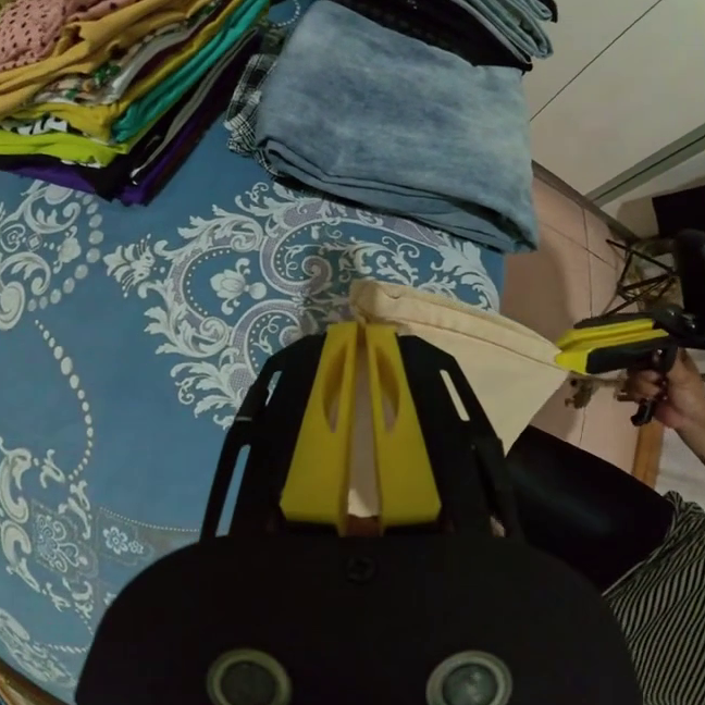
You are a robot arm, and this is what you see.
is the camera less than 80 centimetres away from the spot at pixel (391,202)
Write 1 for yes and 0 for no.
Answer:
1
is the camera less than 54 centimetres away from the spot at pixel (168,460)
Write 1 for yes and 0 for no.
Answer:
1
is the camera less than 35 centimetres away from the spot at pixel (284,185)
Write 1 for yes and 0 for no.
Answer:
0
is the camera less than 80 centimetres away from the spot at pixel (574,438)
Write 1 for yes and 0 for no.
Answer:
0
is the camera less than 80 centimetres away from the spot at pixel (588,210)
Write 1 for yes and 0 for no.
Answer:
0
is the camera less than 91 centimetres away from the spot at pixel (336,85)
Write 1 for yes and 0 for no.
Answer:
1
